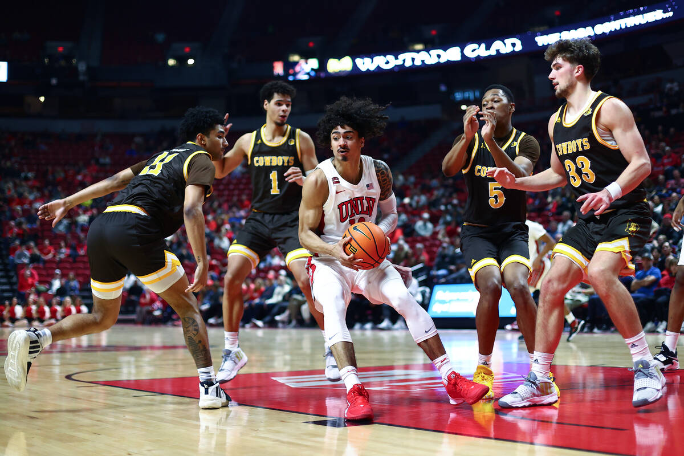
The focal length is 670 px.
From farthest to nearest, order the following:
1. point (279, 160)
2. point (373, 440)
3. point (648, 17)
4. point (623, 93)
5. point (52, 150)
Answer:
point (52, 150) → point (623, 93) → point (648, 17) → point (279, 160) → point (373, 440)

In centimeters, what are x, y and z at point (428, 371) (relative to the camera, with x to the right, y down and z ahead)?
(81, 134, 628)

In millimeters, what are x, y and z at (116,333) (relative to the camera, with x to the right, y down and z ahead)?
(-4904, 2288, 14656)

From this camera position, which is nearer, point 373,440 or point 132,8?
point 373,440

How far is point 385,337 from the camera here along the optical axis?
1192 centimetres

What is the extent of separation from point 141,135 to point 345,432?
2986cm

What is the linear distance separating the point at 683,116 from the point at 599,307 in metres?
10.7

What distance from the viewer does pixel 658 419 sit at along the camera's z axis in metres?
3.56

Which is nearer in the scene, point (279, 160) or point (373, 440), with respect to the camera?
point (373, 440)

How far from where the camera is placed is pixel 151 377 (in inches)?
242

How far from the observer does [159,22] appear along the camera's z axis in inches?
1330

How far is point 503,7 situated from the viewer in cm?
3016

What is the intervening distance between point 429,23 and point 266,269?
16868 mm

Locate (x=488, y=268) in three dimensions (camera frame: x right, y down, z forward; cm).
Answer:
(105, 29, 481)

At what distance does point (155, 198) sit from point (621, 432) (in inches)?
124

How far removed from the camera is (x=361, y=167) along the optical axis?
186 inches

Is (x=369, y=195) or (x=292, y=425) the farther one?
(x=369, y=195)

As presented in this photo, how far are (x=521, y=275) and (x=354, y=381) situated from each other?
4.99ft

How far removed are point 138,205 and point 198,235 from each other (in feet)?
1.77

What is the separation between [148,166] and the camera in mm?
4707

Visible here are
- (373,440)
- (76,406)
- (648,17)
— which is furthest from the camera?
(648,17)

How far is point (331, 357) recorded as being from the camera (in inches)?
221

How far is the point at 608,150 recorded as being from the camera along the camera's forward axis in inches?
167
